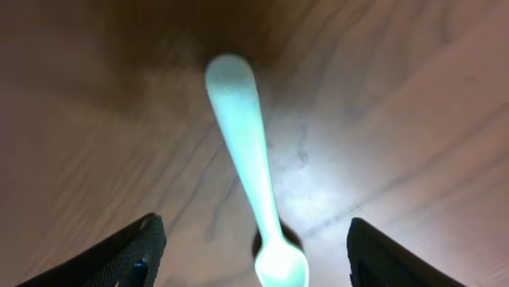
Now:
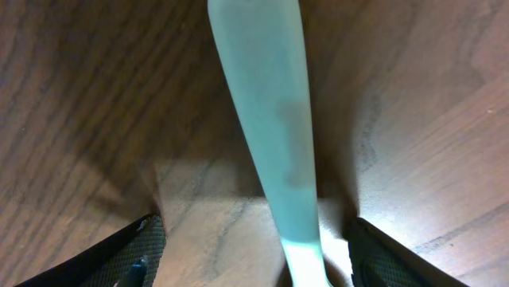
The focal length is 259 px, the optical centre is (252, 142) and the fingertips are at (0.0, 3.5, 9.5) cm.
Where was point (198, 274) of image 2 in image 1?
[201, 238]
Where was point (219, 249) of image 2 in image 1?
[215, 219]
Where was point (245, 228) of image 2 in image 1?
[232, 204]
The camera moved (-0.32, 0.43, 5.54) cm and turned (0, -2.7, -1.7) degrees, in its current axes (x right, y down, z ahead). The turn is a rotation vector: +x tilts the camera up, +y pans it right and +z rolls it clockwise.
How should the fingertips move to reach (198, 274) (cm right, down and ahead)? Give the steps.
In image 1: (201, 238)
Lens distortion: small
With the camera's turn undone = (201, 238) rotated by (0, 2.7, 1.7) degrees = (211, 236)
Shift in y = 236 − 274 = -38 px
Pixels from centre = 236 − 142 = 94 px
Depth = (focal length × move down − pixels from centre × move ahead) ÷ shift = (259 × 0.43 − 94 × 5.54) ÷ (-38) = (111.37 − 520.76) ÷ (-38) = -409.39 ÷ (-38) = 10.8 cm
Right of the camera = (x − centre x) × depth ÷ focal length = (198 − 252) × 10.8 ÷ 259 = -2.3 cm
Down from the camera = (y − centre y) × depth ÷ focal length = (274 − 142) × 10.8 ÷ 259 = 5.5 cm
Offset = (right, down, depth) − fingertips = (-2.3, 5.5, 10.8) − (0.0, 3.5, 9.5) = (-2.3, 2.0, 1.3) cm
Between the fingers? no
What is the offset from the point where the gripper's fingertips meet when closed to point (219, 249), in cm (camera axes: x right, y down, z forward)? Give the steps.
In image 1: (215, 219)
Lens distortion: small
With the camera's turn undone = (215, 219) rotated by (0, 2.7, 1.7) degrees = (225, 218)
Shift in y = 218 − 249 = -31 px
Pixels from centre = 218 − 142 = 76 px
Depth = (focal length × move down − pixels from centre × move ahead) ÷ shift = (259 × 0.43 − 76 × 5.54) ÷ (-31) = (111.37 − 421.04) ÷ (-31) = -309.67 ÷ (-31) = 10.0 cm
Right of the camera = (x − centre x) × depth ÷ focal length = (219 − 252) × 10.0 ÷ 259 = -1.3 cm
Down from the camera = (y − centre y) × depth ÷ focal length = (249 − 142) × 10.0 ÷ 259 = 4.1 cm
Offset = (right, down, depth) − fingertips = (-1.3, 4.1, 10.0) − (0.0, 3.5, 9.5) = (-1.3, 0.6, 0.5) cm
Between the fingers? yes
